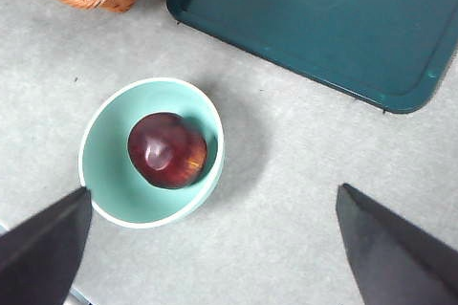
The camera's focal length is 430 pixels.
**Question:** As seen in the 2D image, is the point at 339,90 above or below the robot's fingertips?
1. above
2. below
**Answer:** 1

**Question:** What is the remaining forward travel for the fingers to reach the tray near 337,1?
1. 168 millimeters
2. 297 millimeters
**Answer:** 2

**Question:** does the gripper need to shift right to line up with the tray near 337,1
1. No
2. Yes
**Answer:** 2

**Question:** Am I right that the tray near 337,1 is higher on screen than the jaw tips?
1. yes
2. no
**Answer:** 1

